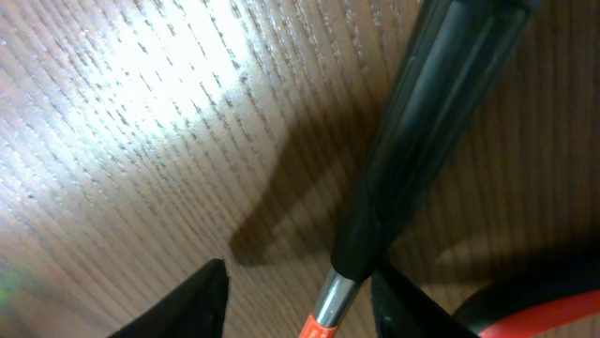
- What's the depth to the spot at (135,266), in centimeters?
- It's 11.0 centimeters away.
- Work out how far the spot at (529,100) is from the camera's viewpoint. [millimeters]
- About 62 millimeters from the camera.
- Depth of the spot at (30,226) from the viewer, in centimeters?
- It's about 10.6 centimeters away.
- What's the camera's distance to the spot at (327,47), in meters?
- I'd estimate 0.062 meters.
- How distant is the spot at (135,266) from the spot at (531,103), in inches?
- Straight line: 5.0 inches.
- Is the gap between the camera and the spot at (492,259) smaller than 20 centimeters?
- Yep.
